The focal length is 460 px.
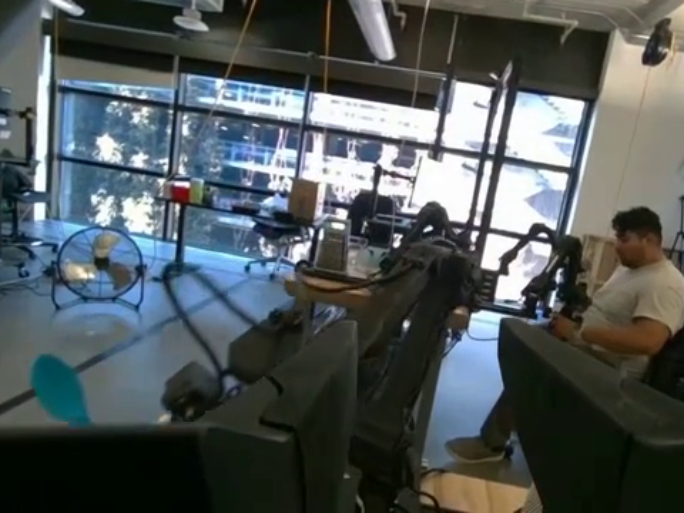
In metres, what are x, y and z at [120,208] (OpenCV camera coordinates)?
(-2.267, -0.491, 5.006)

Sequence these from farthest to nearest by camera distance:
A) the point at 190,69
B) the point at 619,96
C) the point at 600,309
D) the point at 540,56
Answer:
the point at 190,69
the point at 540,56
the point at 619,96
the point at 600,309

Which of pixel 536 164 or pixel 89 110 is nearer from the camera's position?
pixel 536 164

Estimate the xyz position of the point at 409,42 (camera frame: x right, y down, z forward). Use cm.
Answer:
(65.2, -205.0, 437.1)

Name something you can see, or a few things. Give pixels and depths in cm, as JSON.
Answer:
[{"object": "seated person", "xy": [630, 314], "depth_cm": 155.9}]

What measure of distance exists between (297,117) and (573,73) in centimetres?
267.4

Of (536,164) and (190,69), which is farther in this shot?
(190,69)

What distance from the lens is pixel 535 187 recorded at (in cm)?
431.4

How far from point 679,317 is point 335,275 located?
4.262ft

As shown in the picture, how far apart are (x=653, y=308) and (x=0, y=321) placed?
3682 millimetres

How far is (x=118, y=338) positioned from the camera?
3127 millimetres

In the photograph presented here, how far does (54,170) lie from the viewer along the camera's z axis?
16.824 feet

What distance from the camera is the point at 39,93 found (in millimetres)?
5002

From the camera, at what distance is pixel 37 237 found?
4230 mm

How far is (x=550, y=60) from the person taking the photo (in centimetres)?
416.3

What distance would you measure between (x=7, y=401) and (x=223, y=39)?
3.72 meters

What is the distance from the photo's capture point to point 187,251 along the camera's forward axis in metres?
4.82

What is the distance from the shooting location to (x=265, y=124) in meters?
4.73
